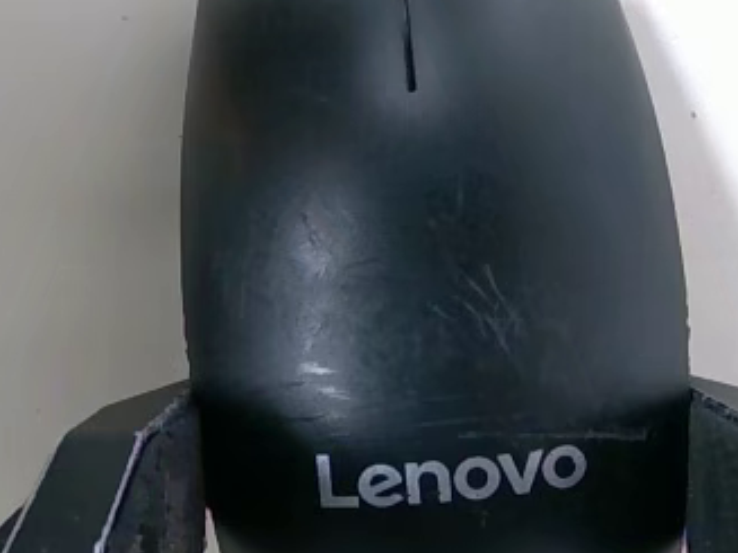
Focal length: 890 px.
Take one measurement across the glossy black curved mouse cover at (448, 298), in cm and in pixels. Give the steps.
Physical size ≈ 5.4 cm
Opposite edges: (185, 316), (683, 283)
Size in pixels = √((683 − 185)² + (316 − 283)²) = 499 px
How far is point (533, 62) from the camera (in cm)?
9.5
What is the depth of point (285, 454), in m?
0.09
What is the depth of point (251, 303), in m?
0.09
